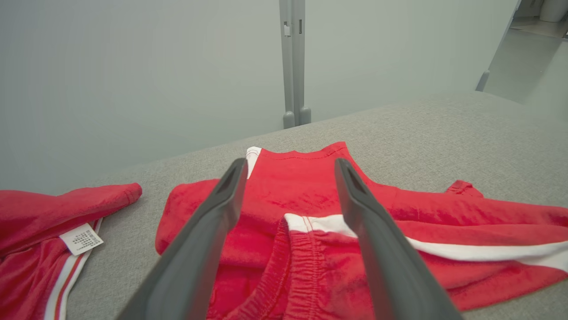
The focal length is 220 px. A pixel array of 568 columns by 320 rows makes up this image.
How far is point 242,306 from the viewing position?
0.426ft

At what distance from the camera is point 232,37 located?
54.8cm

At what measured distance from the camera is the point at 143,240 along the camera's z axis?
22.2 cm

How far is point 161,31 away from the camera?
1.596 feet

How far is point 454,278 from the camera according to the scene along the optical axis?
6.07 inches

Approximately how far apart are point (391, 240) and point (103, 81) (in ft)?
2.153

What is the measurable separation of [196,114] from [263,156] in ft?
1.300

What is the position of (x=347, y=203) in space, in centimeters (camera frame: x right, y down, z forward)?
(2.5, 2.0, 8.6)

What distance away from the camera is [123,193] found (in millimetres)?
239

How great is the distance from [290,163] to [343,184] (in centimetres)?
20.8

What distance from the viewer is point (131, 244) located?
8.67 inches

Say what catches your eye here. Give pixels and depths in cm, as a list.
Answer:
- gathered waistband (305, 267): 13.4 cm

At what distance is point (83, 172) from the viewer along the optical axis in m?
0.588

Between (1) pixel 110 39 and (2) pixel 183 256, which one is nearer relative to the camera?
(2) pixel 183 256

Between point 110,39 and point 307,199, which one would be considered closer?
point 307,199

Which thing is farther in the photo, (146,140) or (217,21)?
(146,140)

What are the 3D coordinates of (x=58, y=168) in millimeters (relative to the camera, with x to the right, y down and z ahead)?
(-606, 42, 557)

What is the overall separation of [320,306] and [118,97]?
63.1cm
